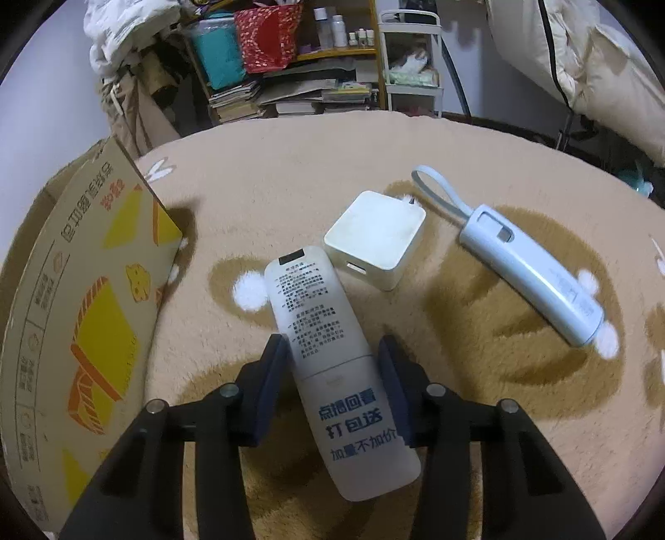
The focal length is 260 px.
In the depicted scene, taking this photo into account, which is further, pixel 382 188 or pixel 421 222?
pixel 382 188

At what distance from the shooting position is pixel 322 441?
95 millimetres

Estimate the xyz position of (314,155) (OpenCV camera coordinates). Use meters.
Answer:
(-0.016, -0.115, 0.224)

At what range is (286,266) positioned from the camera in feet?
0.469

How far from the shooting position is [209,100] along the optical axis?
748mm

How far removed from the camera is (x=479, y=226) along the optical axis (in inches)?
4.98

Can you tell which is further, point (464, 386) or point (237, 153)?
point (237, 153)

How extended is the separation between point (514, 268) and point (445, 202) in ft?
0.195

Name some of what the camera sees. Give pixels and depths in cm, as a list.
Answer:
- white charger [376, 239]: 13.4 cm
- patterned rug [478, 332]: 12.0 cm
- white remote [333, 366]: 10.9 cm

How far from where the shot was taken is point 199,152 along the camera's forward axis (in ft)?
0.925

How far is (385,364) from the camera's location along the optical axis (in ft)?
0.331

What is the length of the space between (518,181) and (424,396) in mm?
210

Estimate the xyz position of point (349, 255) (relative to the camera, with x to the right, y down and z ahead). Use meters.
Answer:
(0.010, -0.011, 0.135)

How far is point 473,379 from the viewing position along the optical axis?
108 millimetres

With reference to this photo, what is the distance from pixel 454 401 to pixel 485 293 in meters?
0.085

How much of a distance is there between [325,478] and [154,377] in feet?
0.402

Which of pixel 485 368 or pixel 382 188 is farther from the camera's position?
pixel 382 188

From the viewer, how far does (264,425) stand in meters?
0.072
